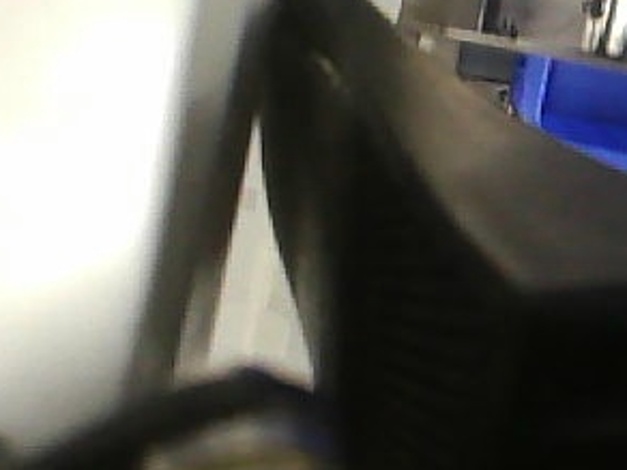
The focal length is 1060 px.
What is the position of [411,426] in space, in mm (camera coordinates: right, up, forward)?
(7, -13, 77)

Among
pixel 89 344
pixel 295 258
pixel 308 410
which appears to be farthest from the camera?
pixel 295 258

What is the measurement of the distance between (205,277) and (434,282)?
0.047m

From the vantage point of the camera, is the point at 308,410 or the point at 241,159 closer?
the point at 308,410

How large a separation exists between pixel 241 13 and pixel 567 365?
0.059 meters

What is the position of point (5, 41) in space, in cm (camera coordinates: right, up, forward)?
(-2.6, 1.6, 9.0)

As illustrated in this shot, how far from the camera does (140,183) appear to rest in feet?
0.303

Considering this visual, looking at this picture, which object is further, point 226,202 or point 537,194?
point 226,202

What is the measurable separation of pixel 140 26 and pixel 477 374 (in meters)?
0.046

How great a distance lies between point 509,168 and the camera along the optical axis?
0.252 ft

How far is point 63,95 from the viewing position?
0.299 ft

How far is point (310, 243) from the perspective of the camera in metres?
0.109

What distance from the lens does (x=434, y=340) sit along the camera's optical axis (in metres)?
0.071

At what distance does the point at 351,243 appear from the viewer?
0.093 m

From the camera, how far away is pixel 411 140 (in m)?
0.082

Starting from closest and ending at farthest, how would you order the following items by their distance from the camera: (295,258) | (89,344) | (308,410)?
(308,410), (89,344), (295,258)

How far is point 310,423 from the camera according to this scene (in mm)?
65

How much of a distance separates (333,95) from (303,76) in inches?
0.48

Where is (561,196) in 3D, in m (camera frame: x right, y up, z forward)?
(0.017, 0.003, 0.072)

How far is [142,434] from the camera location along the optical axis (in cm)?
6.3

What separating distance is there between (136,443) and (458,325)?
0.066 ft
